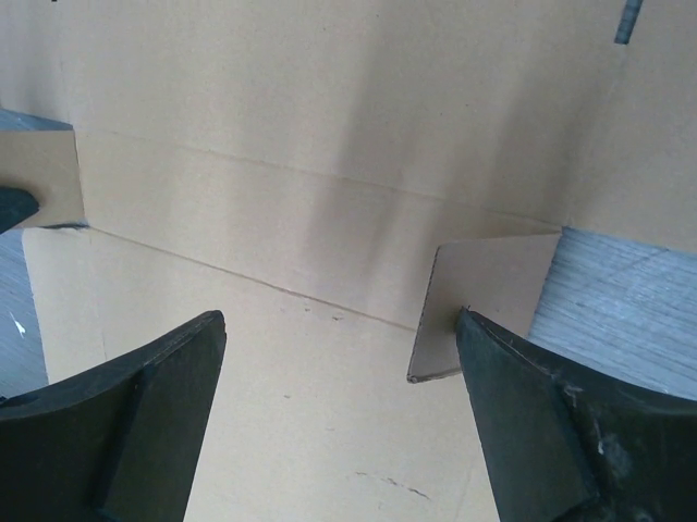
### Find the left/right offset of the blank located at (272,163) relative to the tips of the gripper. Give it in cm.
3.0 to the left

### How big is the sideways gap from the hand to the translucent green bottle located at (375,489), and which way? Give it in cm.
Can't see any translucent green bottle.

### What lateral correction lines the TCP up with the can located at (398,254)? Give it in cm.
No can in this image.

